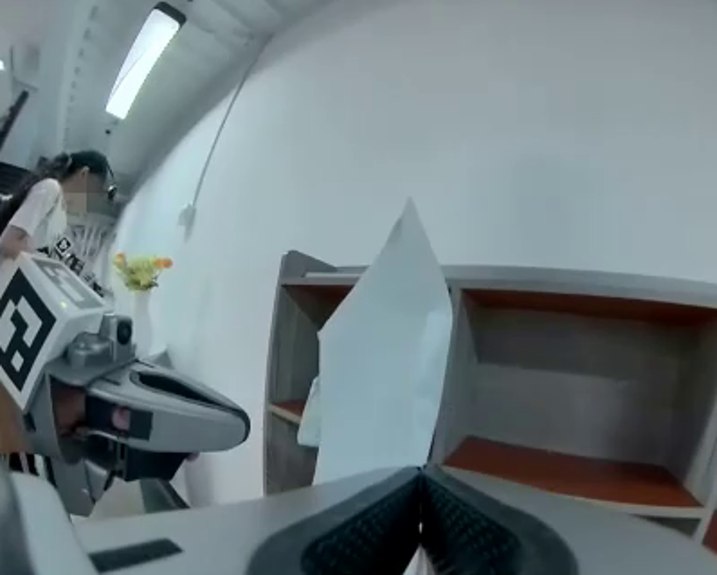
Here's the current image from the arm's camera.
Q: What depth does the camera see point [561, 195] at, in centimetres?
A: 38.4
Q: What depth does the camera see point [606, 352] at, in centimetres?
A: 27.3
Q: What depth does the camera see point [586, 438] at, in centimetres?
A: 25.5
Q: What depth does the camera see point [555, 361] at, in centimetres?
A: 31.3
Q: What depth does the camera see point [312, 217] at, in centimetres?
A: 71.5
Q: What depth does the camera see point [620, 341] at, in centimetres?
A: 26.4
